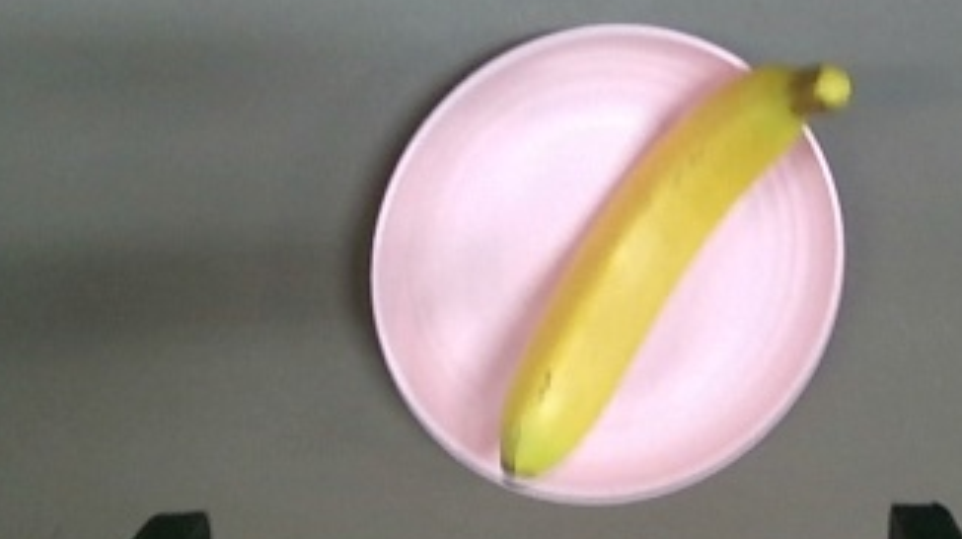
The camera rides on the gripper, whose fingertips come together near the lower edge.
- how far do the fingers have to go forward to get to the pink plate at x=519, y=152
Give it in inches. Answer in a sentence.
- The approach-axis offset between the TCP and the pink plate at x=519, y=152 is 12.3 inches.
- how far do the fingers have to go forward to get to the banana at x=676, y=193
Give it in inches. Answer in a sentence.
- The approach-axis offset between the TCP and the banana at x=676, y=193 is 11.3 inches.
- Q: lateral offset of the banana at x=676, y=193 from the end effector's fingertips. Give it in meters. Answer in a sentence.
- Lining my fingers up with the banana at x=676, y=193 takes a sideways move of 0.032 meters right.
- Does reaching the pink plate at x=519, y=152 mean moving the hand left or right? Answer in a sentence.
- With respect to the fingers, the pink plate at x=519, y=152 is located on the left.
